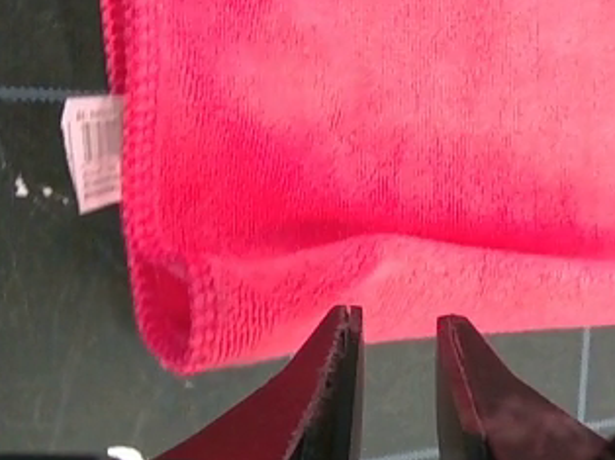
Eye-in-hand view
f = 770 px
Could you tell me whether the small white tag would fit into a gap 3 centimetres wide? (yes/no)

Yes

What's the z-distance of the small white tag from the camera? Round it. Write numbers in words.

Seventeen centimetres

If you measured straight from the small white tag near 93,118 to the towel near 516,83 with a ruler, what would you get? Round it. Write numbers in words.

Twelve centimetres

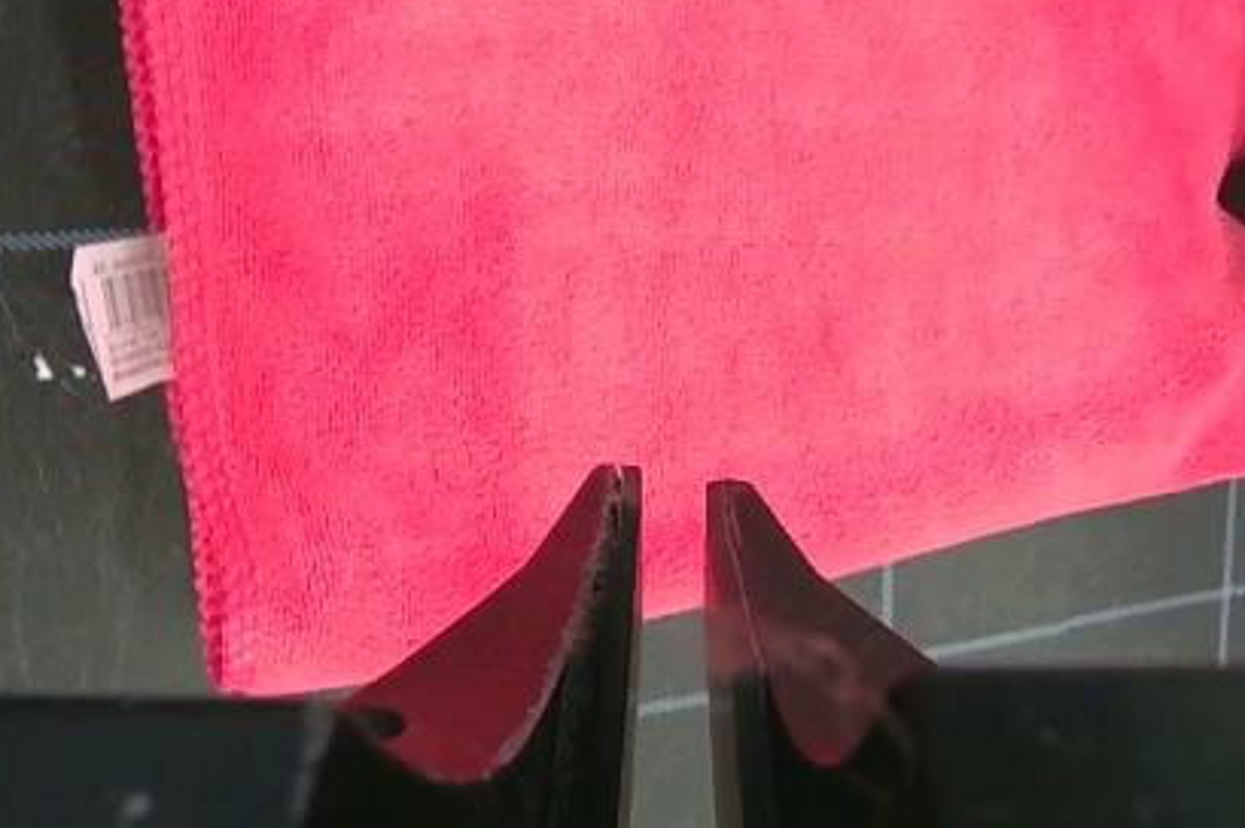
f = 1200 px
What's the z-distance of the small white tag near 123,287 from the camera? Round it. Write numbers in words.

Nineteen centimetres

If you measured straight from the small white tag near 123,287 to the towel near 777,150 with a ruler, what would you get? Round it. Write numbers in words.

Twelve centimetres

